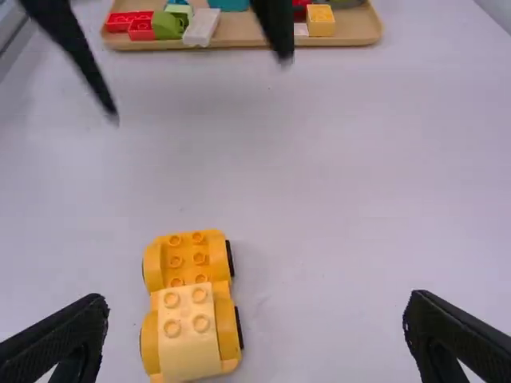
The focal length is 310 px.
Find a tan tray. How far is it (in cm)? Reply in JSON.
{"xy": [359, 33], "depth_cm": 42.6}
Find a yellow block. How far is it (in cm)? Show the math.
Position in the image: (321, 21)
Endpoints: (306, 20), (334, 20)
Apparent span = 334 - 306 = 28 px
Real span ~ 3.6 cm
Depth = focal length * real span / apparent span = 310 * 3.6 / 28 = 39.9 cm
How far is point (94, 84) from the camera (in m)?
0.14
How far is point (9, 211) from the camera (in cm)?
26.3
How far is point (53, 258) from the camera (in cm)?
23.8
